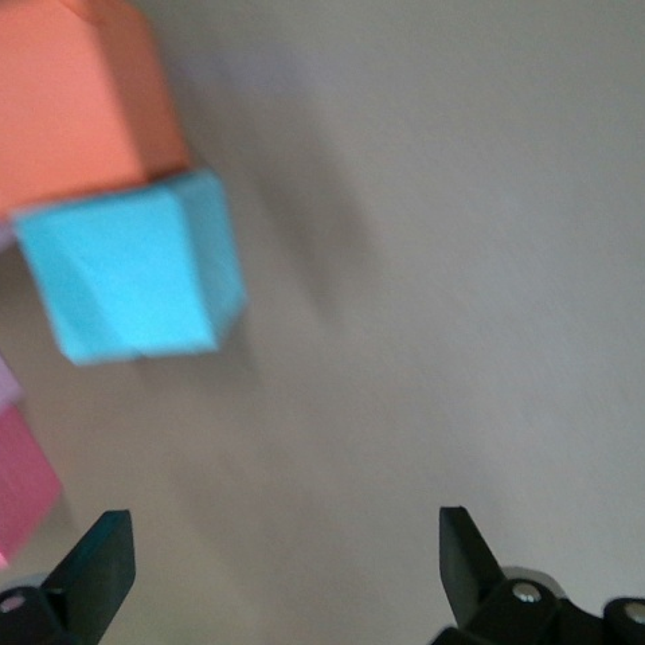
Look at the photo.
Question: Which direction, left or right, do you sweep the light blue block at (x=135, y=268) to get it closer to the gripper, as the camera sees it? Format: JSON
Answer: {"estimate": "right"}

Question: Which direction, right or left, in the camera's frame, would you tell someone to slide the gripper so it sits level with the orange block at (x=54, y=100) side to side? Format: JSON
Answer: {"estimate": "left"}

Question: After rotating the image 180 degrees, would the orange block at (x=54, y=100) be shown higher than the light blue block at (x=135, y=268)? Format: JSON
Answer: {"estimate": "no"}

